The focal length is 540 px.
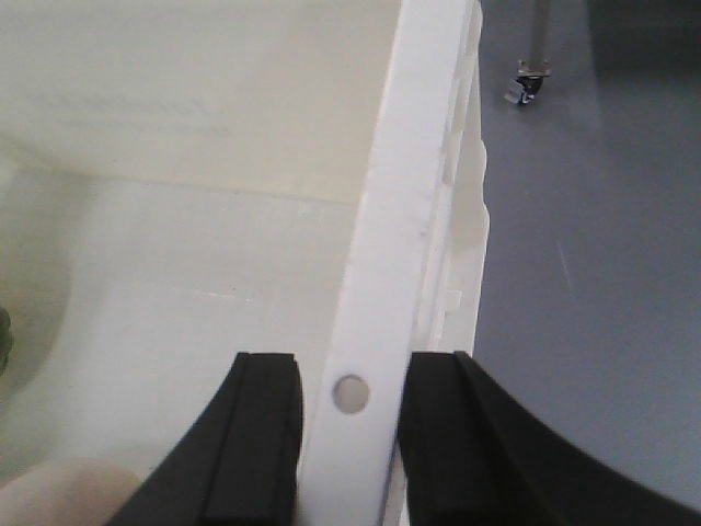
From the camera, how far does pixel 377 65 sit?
0.254 m

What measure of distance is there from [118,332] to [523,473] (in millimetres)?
342

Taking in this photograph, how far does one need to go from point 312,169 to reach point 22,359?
24.9cm

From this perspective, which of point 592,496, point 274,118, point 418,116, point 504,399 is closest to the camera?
point 592,496

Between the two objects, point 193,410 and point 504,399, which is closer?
point 504,399

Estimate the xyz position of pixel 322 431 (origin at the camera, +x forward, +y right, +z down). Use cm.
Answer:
(9.8, -0.5, 3.3)

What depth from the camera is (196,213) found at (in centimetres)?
38.3

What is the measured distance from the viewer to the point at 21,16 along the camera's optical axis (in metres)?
0.275

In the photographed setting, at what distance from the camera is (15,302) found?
39.9cm

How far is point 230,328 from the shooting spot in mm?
349

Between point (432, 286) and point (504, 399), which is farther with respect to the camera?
point (432, 286)

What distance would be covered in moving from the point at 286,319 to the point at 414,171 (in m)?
0.241

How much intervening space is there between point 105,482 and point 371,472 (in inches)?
11.70

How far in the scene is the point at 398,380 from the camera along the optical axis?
0.333ft

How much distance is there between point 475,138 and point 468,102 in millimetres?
52

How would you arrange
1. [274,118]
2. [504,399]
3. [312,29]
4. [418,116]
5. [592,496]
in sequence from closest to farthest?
[592,496] < [504,399] < [418,116] < [312,29] < [274,118]

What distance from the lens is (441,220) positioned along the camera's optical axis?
0.126m

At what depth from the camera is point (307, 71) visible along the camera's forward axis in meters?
0.236

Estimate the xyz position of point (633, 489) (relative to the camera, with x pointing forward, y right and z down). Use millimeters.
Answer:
(67, 35, 30)

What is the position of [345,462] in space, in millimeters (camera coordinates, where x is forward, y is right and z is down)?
(95, -1, 38)

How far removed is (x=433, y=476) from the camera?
79 mm

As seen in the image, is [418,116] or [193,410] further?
[193,410]

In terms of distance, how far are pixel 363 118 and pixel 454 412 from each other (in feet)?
0.722
